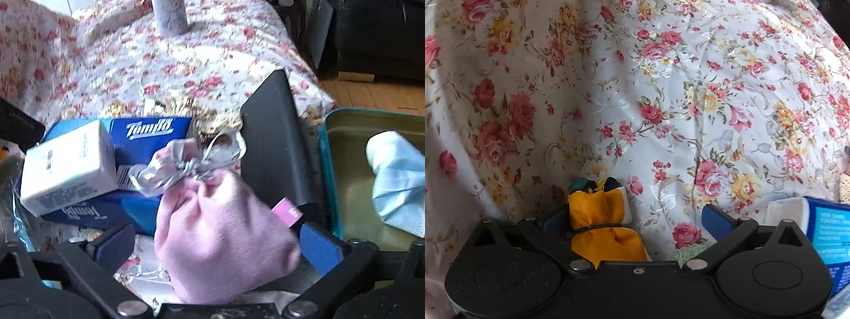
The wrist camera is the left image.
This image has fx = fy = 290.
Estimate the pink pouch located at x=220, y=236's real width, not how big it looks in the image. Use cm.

7.4

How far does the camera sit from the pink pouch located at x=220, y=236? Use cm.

15.2

